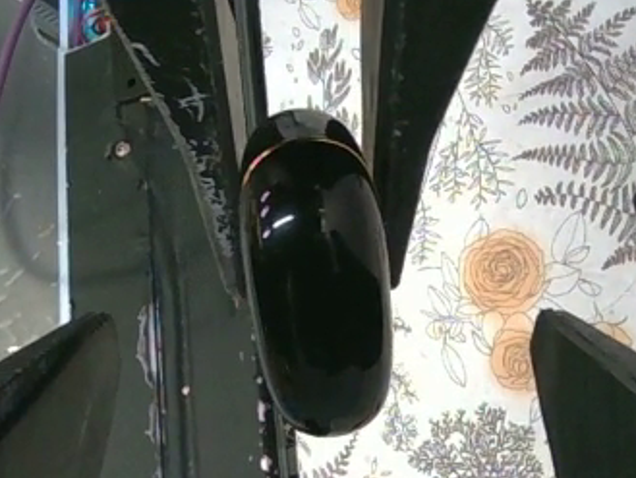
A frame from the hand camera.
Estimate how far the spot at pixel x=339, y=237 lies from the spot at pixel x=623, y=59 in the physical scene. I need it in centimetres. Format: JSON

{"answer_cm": 30.5}

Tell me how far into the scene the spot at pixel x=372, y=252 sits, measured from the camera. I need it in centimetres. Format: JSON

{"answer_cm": 13.2}

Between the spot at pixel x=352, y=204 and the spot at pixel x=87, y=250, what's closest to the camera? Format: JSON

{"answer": "spot at pixel x=352, y=204"}

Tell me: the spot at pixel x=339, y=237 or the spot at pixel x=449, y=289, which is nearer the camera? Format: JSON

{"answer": "spot at pixel x=339, y=237"}

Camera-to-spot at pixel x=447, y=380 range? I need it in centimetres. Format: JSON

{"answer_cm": 38.8}

